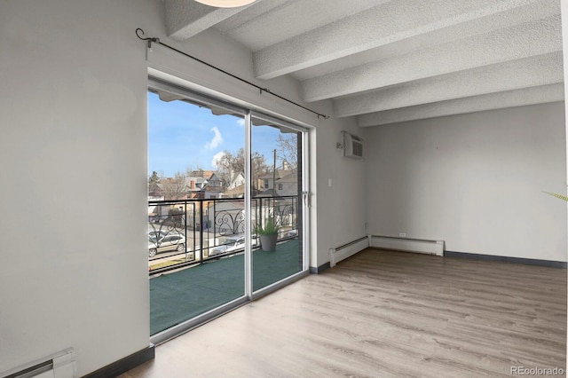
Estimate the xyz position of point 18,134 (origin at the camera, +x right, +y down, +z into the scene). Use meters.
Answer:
(-1.39, -0.28, 1.58)

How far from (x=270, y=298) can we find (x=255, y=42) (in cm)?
265

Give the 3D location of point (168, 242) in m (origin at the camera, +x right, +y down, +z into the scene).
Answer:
(-1.41, 0.65, 3.68)

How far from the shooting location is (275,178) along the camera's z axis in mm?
3764

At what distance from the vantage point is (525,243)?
15.3 feet

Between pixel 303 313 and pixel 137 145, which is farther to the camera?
pixel 303 313

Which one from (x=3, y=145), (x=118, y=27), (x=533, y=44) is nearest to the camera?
(x=3, y=145)

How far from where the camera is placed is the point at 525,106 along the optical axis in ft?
15.2

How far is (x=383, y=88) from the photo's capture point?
416 cm

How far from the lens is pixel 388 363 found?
6.84ft

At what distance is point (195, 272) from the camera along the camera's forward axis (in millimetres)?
3877

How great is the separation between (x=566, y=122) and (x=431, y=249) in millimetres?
4746

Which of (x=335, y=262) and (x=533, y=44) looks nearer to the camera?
(x=533, y=44)

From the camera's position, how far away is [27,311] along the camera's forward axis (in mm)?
1604

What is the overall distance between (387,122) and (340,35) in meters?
3.00

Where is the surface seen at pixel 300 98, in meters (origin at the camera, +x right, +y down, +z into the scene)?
(0.21, -1.17, 3.95)

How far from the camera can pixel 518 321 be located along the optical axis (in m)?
2.70

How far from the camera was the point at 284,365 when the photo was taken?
6.81 feet

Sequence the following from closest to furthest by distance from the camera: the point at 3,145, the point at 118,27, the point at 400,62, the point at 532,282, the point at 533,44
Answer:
the point at 3,145, the point at 118,27, the point at 533,44, the point at 400,62, the point at 532,282

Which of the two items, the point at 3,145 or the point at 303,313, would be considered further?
the point at 303,313

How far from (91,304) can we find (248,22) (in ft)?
7.92

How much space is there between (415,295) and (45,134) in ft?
11.8

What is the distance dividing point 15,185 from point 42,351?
92 cm
